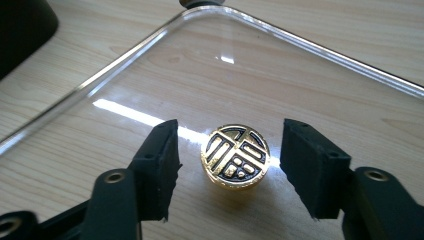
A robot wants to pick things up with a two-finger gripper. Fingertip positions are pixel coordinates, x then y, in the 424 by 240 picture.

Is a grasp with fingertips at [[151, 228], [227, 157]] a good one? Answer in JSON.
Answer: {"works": false, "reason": "finger_hits_object"}

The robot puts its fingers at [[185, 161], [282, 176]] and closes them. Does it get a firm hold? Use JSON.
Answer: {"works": true}

